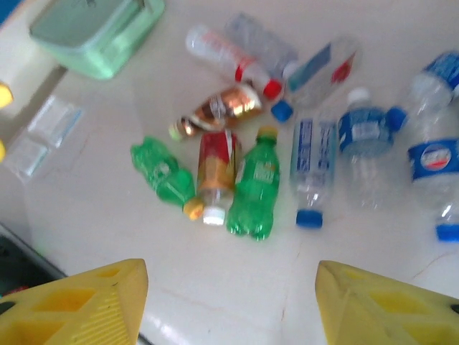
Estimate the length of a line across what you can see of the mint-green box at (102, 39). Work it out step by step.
True span ≈ 23.6 cm
Edges: (34, 39), (143, 39)
Apparent span = 143 - 34 = 109 px
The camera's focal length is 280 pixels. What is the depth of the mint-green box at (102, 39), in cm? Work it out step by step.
Depth = focal length * true span / apparent span = 280 * 23.6 / 109 = 60.6 cm
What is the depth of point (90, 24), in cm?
56.9
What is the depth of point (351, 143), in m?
0.35
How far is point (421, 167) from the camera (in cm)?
32.6
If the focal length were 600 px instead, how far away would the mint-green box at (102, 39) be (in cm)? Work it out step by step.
Depth = focal length * true span / apparent span = 600 * 23.6 / 109 = 129.9 cm
